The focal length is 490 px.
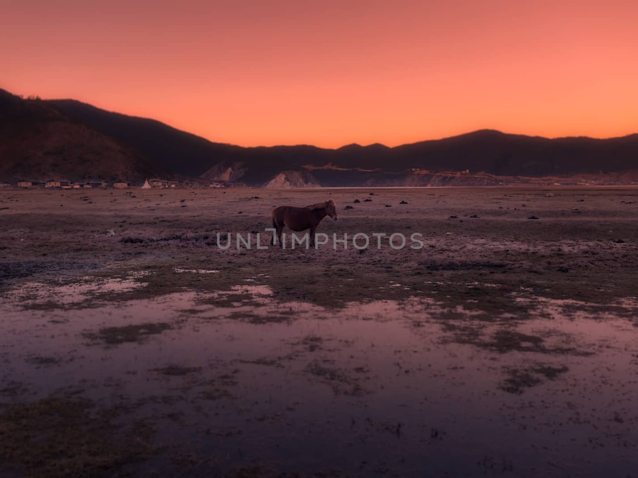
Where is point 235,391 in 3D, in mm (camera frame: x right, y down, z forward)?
(-1137, 2085, 6744)

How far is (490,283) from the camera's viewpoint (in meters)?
14.5

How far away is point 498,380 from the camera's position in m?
7.18

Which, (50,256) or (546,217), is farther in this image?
(546,217)

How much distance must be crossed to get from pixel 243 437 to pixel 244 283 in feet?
30.1

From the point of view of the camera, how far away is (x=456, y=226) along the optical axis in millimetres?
26401

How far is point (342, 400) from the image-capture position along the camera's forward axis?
6.49m

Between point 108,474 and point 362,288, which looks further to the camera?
point 362,288

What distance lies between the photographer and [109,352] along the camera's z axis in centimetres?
835

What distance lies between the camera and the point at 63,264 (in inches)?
711

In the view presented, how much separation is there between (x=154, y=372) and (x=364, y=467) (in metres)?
3.92

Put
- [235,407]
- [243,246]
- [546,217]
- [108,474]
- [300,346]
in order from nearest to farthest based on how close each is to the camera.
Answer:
[108,474]
[235,407]
[300,346]
[243,246]
[546,217]

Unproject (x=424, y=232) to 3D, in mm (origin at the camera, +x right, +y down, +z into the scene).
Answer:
(5382, -341, 25289)

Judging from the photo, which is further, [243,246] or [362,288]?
[243,246]

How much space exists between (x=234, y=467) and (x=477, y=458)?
96.4 inches

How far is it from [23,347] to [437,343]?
7.27m

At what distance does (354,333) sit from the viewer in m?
9.56

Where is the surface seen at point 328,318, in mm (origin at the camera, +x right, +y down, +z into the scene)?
(202, 1717, 10641)

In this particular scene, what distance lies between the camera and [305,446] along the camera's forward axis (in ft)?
17.3

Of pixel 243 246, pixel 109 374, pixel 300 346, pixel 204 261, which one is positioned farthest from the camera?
pixel 243 246

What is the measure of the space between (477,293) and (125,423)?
32.2 feet

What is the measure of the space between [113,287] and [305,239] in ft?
36.4

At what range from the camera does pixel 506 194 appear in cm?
7091
